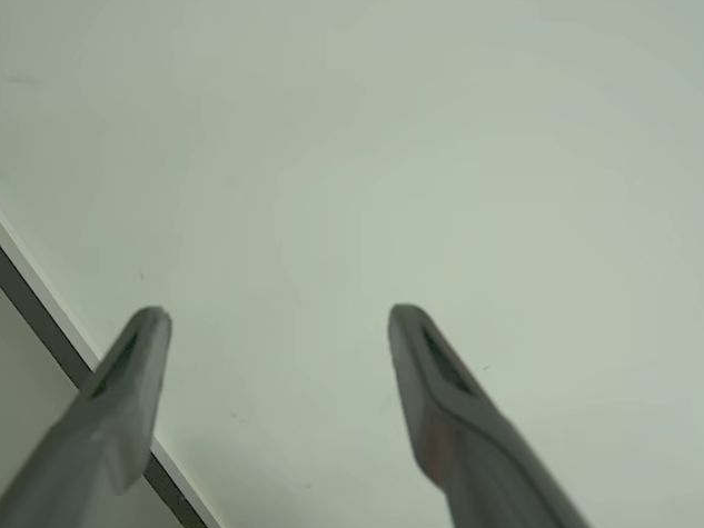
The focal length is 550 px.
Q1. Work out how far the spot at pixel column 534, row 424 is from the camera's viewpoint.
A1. approximately 87.6 cm

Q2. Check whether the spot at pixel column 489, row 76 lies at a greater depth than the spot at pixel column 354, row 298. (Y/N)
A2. N

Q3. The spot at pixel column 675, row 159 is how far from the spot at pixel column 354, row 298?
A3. approximately 41.7 cm

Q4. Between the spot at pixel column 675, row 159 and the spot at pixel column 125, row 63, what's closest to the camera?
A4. the spot at pixel column 125, row 63

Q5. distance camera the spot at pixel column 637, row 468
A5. approximately 93.7 cm

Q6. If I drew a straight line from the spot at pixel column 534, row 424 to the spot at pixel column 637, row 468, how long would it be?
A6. approximately 21.2 cm

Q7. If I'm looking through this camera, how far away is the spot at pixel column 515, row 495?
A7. approximately 7.1 cm

